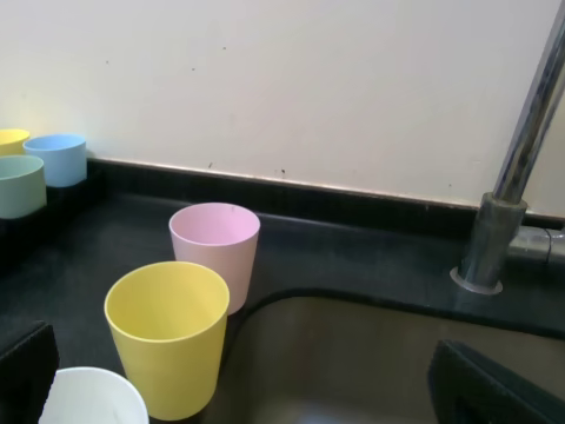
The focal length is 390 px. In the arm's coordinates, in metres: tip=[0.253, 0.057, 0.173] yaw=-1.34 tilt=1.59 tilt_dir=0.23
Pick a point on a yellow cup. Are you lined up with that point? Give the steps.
Yellow cup: pixel (167, 300)
Where the gripper would land if lowered vertically: below the image
Offset right in the image ≈ -0.057 m
Offset up in the image ≈ 0.143 m
Image right, in the arm's axes = (cos(yaw), sin(yaw)) = (cos(-1.34), sin(-1.34)) = (0.229, -0.973)
Image up, in the arm's axes = (-sin(yaw), cos(yaw)) = (0.973, 0.229)
Move = offset right × image right + offset up × image up = -0.057 × (0.229, -0.973) + 0.143 × (0.973, 0.229) = (0.126, 0.088) m
New position = tip + move = (0.253, 0.057) + (0.126, 0.088) = (0.379, 0.145) m
Length of the move = √(0.126² + 0.088²) = 0.154 m
Lined up (within 0.02 m)? 0.154 ≥ 0.02, so no
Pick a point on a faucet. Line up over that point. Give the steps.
Faucet: pixel (497, 229)
Where the gripper would land if lowered vertically: below the image
Offset right in the image ≈ 0.226 m
Offset up in the image ≈ 0.238 m
Image right, in the arm's axes = (cos(yaw), sin(yaw)) = (cos(-1.34), sin(-1.34)) = (0.229, -0.973)
Image up, in the arm's axes = (-sin(yaw), cos(yaw)) = (0.973, 0.229)
Move = offset right × image right + offset up × image up = 0.226 × (0.229, -0.973) + 0.238 × (0.973, 0.229) = (0.283, -0.165) m
New position = tip + move = (0.253, 0.057) + (0.283, -0.165) = (0.536, -0.108) m
Length of the move = √(0.283² + (-0.165)²) = 0.328 m
Lined up before the move (within 0.02 m)? 0.328 ≥ 0.02, so no
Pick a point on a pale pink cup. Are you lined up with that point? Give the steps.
Pale pink cup: pixel (214, 229)
Where the gripper would land if lowered vertically: below the image
Offset right in the image ≈ -0.031 m
Offset up in the image ≈ 0.237 m
Image right, in the arm's axes = (cos(yaw), sin(yaw)) = (cos(-1.34), sin(-1.34)) = (0.229, -0.973)
Image up, in the arm's axes = (-sin(yaw), cos(yaw)) = (0.973, 0.229)
Move = offset right × image right + offset up × image up = -0.031 × (0.229, -0.973) + 0.237 × (0.973, 0.229) = (0.224, 0.084) m
New position = tip + move = (0.253, 0.057) + (0.224, 0.084) = (0.477, 0.141) m
Length of the move = √(0.224² + 0.084²) = 0.239 m
Lined up (within 0.02 m)? 0.239 ≥ 0.02, so no
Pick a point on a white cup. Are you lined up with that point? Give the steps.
White cup: pixel (94, 398)
Where the gripper would land if lowered vertically: below the image
Offset right in the image ≈ -0.092 m
Offset up in the image ≈ 0.084 m
Image right, in the arm's axes = (cos(yaw), sin(yaw)) = (cos(-1.34), sin(-1.34)) = (0.229, -0.973)
Image up, in the arm's axes = (-sin(yaw), cos(yaw)) = (0.973, 0.229)
Move = offset right × image right + offset up × image up = -0.092 × (0.229, -0.973) + 0.084 × (0.973, 0.229) = (0.061, 0.109) m
New position = tip + move = (0.253, 0.057) + (0.061, 0.109) = (0.314, 0.166) m
Length of the move = √(0.061² + 0.109²) = 0.125 m
Lined up (within 0.02 m)? 0.125 ≥ 0.02, so no
